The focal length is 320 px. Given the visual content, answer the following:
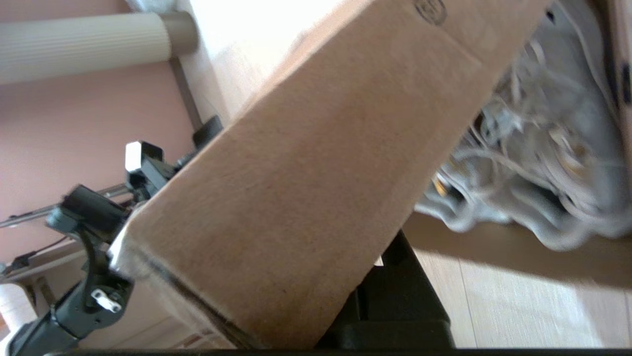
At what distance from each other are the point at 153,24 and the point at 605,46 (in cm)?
107.3

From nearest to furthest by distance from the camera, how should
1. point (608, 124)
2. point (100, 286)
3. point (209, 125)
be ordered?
1. point (608, 124)
2. point (100, 286)
3. point (209, 125)

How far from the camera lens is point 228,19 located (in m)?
0.688

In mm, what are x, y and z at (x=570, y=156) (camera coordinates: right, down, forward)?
(225, -21, 281)

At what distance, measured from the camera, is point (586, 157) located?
272 millimetres

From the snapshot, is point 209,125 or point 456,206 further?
point 209,125

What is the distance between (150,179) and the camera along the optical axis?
34.4cm

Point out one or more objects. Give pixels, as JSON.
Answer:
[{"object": "lid", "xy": [306, 173]}]

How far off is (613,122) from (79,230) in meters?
0.490

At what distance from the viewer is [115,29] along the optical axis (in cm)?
90.9

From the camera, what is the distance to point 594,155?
26.7 centimetres

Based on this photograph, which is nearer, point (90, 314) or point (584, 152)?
point (584, 152)

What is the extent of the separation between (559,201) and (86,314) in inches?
21.81

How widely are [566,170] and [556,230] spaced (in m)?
0.071

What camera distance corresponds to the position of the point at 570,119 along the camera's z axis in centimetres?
27.2

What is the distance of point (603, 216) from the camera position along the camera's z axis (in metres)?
0.279

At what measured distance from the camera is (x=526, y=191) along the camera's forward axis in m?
0.333

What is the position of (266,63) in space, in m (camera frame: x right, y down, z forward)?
(-0.104, -0.236, 0.645)
